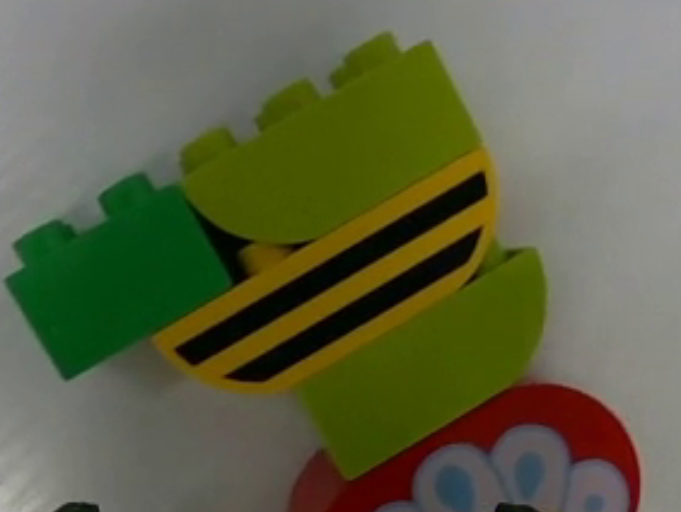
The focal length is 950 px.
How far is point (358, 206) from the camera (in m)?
0.156
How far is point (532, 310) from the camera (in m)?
0.164
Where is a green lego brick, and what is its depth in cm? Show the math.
Pixel: (95, 291)
Endpoints: (28, 318), (198, 222)
Span in pixels = sqrt((198 - 28)^2 + (318 - 222)^2) = 195 px
Real span: about 3.1 cm
Distance = focal length * real span / span in pixels = 950 * 3.1 / 195 = 15.1 cm
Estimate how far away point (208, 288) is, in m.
0.155
